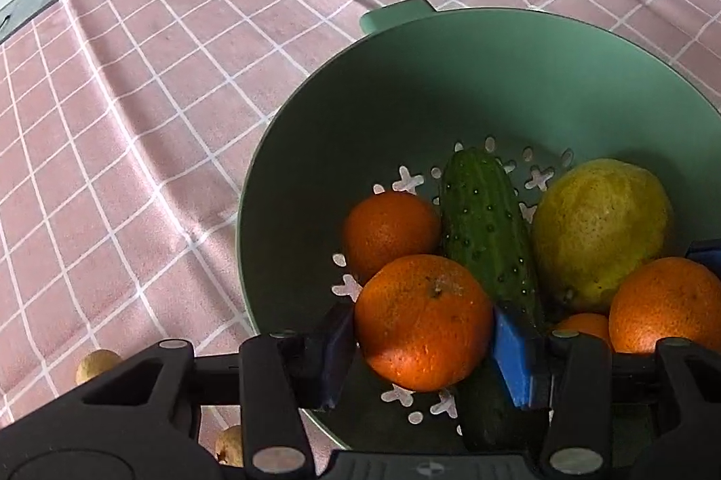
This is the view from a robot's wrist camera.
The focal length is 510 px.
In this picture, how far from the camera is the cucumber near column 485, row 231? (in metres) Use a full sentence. The z-distance from the camera to the cucumber near column 485, row 231 is 0.202 m.
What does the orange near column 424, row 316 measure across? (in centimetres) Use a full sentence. The real width of the orange near column 424, row 316 is roughly 4.0 cm.
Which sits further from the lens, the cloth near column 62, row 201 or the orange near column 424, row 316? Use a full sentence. In terms of distance to the camera, between the orange near column 424, row 316 and the cloth near column 62, row 201 the larger belongs to the cloth.
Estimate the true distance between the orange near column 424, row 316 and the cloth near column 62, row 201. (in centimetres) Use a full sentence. distance from the orange near column 424, row 316 to the cloth near column 62, row 201 is roughly 26.3 cm
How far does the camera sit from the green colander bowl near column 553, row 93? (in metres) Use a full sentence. Along the camera's viewing axis, the green colander bowl near column 553, row 93 is 0.240 m out.
